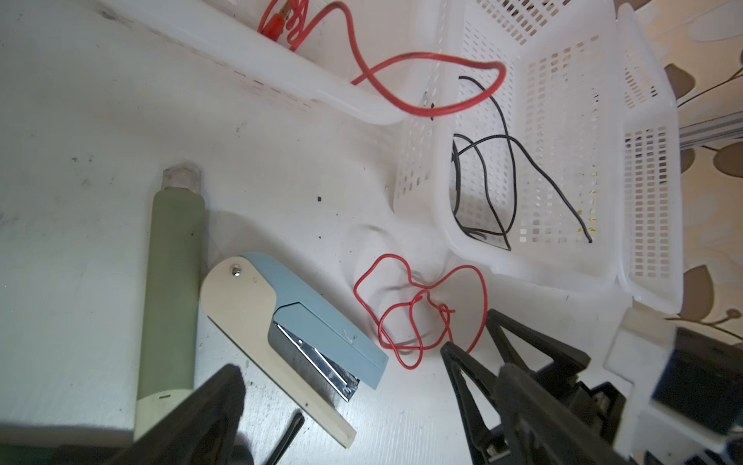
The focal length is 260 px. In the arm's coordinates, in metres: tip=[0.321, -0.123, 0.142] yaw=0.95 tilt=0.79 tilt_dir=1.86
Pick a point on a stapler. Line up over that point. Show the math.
Stapler: at (254, 294)
Spot straight below the gripper: (294, 330)
Offset right in the image: about -0.027 m
Offset up in the image: about 0.024 m
Image right, in the arm's axes = (cos(yaw), sin(yaw)) = (cos(0.95), sin(0.95)) = (0.582, 0.813)
Image up, in the arm's axes = (-sin(yaw), cos(yaw)) = (-0.813, 0.582)
Move = offset right * image right + offset up * image up = -0.027 * (0.582, 0.813) + 0.024 * (-0.813, 0.582) = (-0.035, -0.008) m
New position = tip + move = (0.321, -0.123) + (-0.035, -0.008) = (0.286, -0.131) m
Length of the move = sqrt((-0.035)^2 + (-0.008)^2) = 0.036 m
Already lined up (within 0.02 m)? 0.036 >= 0.02, so no
